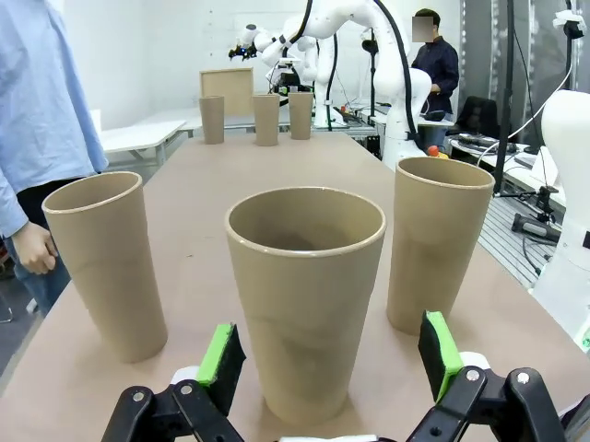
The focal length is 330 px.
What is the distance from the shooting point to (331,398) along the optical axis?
210 mm

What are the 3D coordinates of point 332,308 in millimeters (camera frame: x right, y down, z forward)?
(18, 40, 161)

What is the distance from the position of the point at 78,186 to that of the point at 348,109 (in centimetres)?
274.3

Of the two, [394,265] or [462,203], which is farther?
[394,265]

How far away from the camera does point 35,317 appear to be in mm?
1507

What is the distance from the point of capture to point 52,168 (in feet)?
1.958

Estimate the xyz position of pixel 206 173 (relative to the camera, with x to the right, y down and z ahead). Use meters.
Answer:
(-0.215, -0.131, 0.786)

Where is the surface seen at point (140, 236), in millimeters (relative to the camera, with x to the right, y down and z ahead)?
(-120, 7, 241)

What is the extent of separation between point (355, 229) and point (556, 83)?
137.21 inches

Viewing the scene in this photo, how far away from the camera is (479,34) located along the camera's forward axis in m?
3.089

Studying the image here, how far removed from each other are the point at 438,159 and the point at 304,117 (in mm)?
858

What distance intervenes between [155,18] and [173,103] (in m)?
1.011

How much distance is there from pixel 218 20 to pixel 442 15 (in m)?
2.688

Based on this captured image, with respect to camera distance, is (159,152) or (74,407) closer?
(74,407)

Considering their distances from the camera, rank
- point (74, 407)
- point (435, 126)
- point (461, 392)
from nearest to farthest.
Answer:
point (461, 392) < point (74, 407) < point (435, 126)

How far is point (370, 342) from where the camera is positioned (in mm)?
296

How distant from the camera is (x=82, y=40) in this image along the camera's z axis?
1645 mm

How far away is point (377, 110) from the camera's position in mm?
2627

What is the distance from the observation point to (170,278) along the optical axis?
39.2cm

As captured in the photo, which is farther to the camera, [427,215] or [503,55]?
[503,55]

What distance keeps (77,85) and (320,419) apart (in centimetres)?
89.1

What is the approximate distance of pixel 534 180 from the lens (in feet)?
2.924

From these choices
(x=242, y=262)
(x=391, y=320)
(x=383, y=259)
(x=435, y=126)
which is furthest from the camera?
(x=435, y=126)
